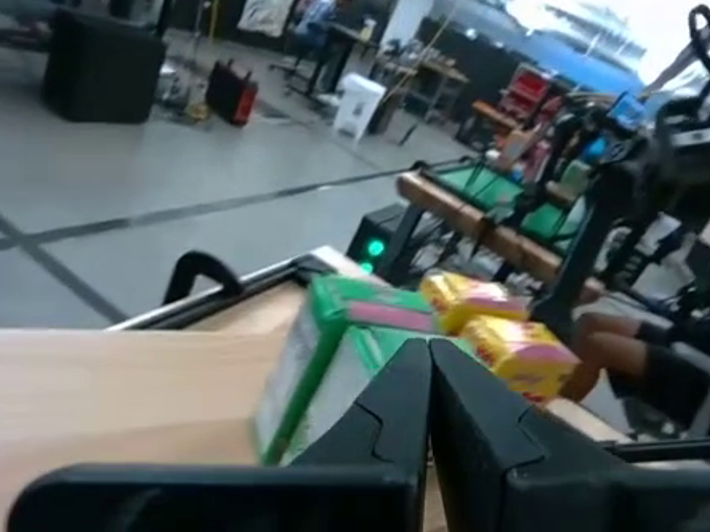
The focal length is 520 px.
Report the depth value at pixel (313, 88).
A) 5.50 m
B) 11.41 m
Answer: A) 5.50 m
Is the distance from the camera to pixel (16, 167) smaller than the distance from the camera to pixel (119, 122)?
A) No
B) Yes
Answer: B) Yes
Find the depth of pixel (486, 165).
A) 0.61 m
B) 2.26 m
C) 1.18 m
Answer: B) 2.26 m
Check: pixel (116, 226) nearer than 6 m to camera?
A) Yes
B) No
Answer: A) Yes
